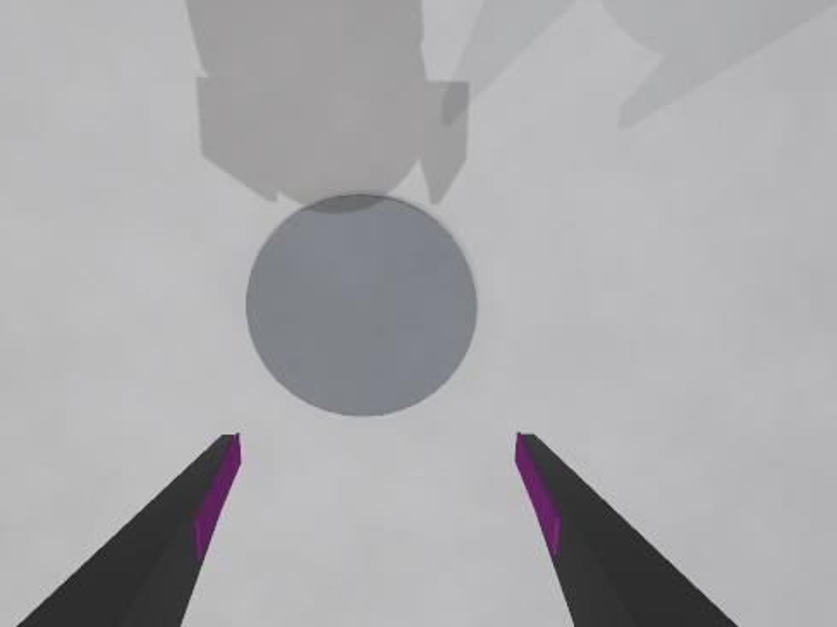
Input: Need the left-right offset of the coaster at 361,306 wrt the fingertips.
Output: Left: 0.8 centimetres.
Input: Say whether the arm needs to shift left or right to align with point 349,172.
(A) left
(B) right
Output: (A)
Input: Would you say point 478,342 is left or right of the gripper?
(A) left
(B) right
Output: (B)
